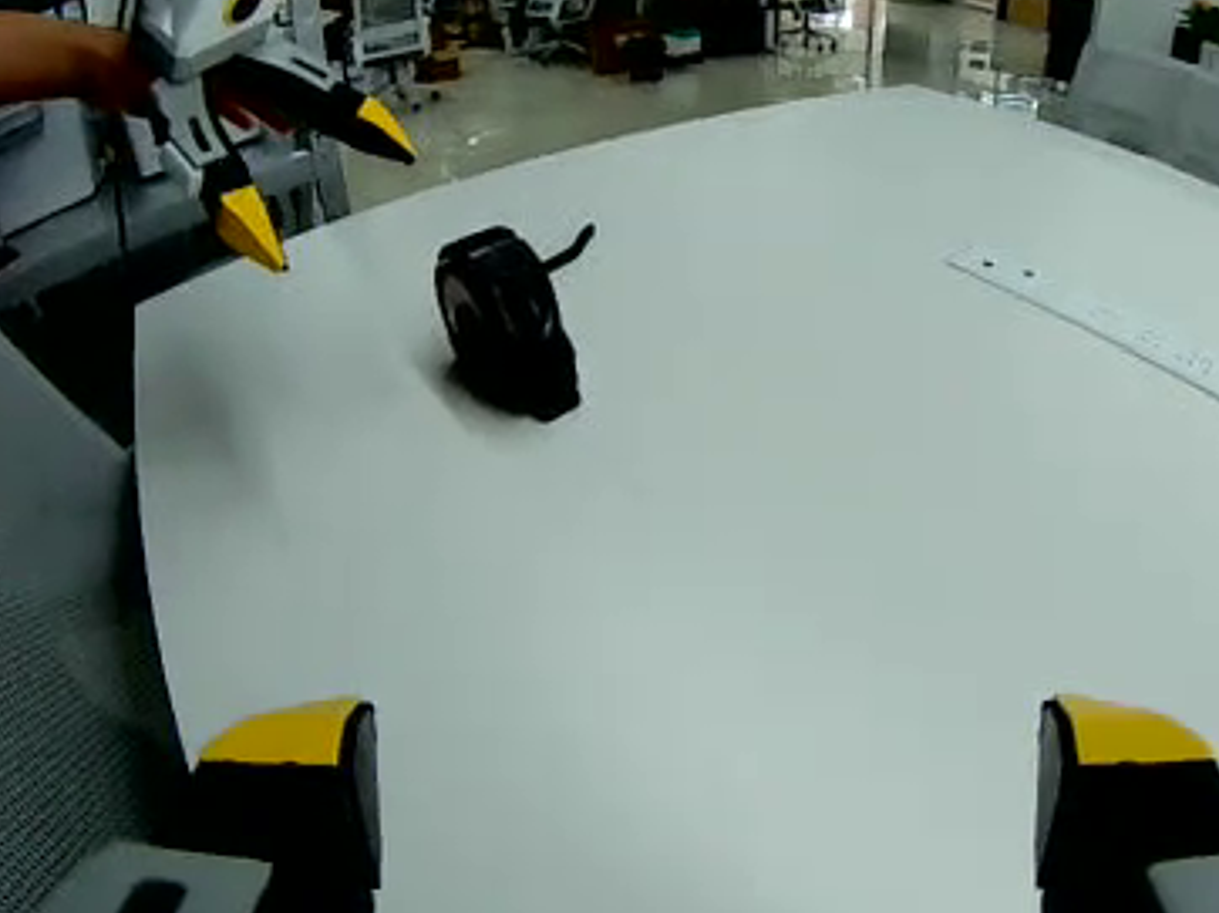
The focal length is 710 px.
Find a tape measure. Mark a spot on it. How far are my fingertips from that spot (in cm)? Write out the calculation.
Where the fingertips would meet: at (733, 698), depth ≈ 12.5 cm
Tape measure: at (506, 318), depth ≈ 35.5 cm
Ahead = object depth − fingertip depth = 35.5 − 12.5 = 23.0 cm
Right of the fingertips ≈ -10.9 cm
Down from the fingertips ≈ -9.0 cm
Distance = √(ahead² + right² + down²) = √(23.0² + (-10.9)² + (-9.0)²) = 27.0 cm
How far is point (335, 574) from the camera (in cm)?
28.3
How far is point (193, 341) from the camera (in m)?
0.45
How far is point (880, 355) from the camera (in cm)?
43.1
